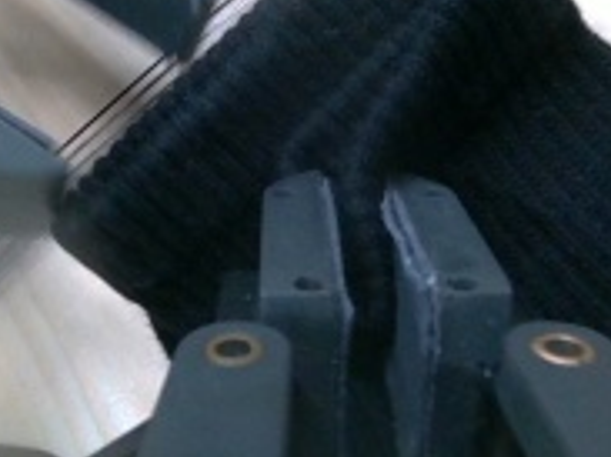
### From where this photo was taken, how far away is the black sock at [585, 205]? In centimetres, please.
It's 9.7 centimetres away.

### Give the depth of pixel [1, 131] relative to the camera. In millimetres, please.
About 98 millimetres from the camera.

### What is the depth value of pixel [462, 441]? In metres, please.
Roughly 0.074 metres from the viewpoint.

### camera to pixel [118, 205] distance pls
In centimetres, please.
Maybe 10.7 centimetres.

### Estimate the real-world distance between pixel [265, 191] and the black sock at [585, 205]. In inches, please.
~1.7 inches

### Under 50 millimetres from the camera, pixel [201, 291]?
No.

